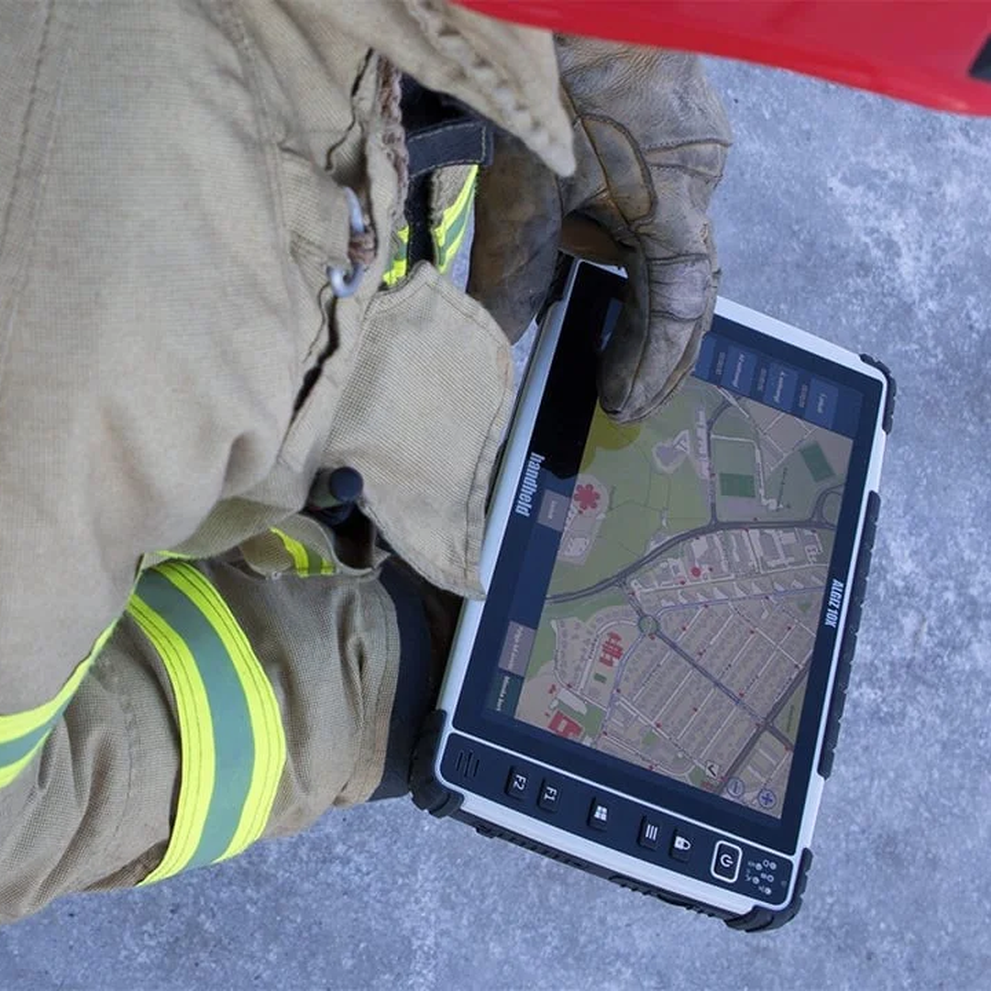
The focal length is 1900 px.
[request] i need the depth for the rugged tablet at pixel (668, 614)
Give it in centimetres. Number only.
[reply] 89.9
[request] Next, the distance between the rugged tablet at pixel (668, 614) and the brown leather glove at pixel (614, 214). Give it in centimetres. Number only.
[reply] 19.0
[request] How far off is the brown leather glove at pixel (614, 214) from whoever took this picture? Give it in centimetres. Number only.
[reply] 89.1
